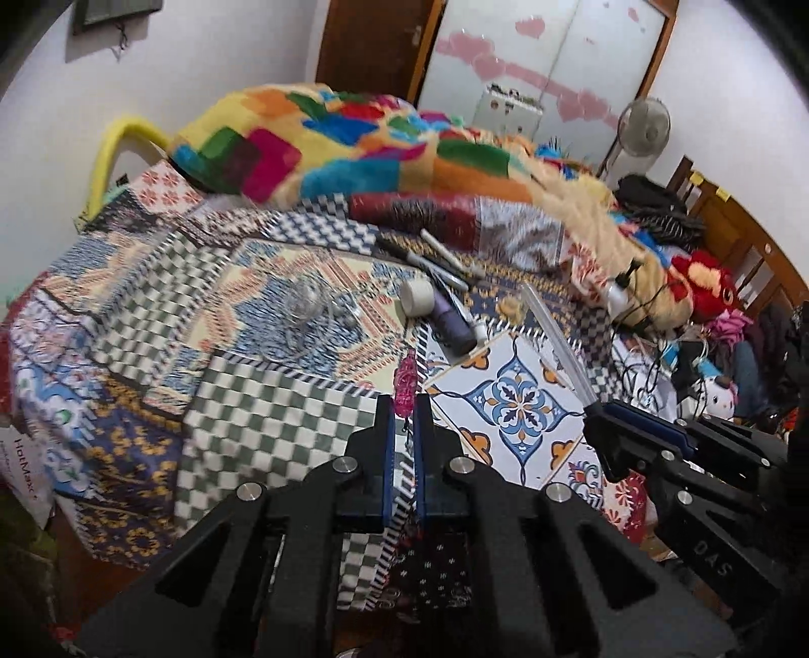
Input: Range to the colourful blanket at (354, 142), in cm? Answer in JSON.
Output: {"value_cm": 57.4}
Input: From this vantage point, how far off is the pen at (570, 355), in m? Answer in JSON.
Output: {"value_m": 0.155}
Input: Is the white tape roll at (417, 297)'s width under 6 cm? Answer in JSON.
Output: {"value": true}
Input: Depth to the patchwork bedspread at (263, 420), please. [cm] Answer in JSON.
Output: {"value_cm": 22.8}
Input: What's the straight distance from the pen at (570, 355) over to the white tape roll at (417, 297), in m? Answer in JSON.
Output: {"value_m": 0.177}
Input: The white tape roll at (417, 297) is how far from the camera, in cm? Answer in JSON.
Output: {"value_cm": 30.7}
